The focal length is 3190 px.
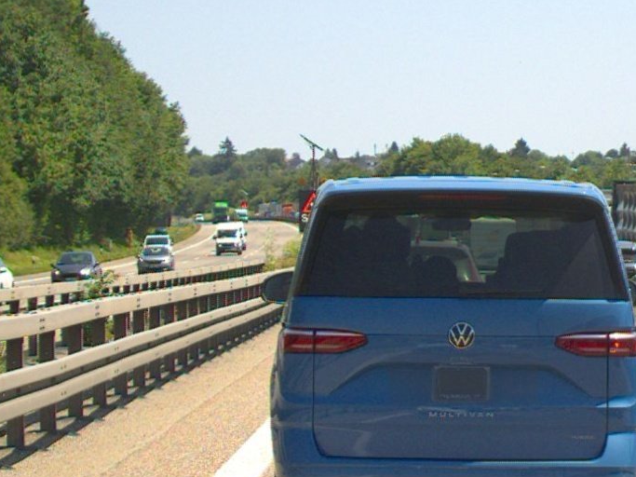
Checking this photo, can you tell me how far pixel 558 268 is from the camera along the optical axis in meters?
15.4

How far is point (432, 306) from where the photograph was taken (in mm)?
15188

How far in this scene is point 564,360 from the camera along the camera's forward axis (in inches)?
597

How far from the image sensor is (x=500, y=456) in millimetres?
15169

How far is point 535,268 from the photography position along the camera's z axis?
50.8 ft

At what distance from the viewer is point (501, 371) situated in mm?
15201

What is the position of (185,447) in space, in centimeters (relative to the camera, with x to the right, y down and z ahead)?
(-98, 154, 2372)

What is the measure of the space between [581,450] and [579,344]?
1.65 feet

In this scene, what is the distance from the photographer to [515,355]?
15165mm

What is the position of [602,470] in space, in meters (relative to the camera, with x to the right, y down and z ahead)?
(1.35, 1.10, 15.13)

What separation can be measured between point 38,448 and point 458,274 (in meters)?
8.32

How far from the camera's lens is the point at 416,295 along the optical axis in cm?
1528

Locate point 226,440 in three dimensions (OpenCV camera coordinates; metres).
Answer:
(-0.71, 1.55, 24.80)

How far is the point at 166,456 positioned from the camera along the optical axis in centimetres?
2261
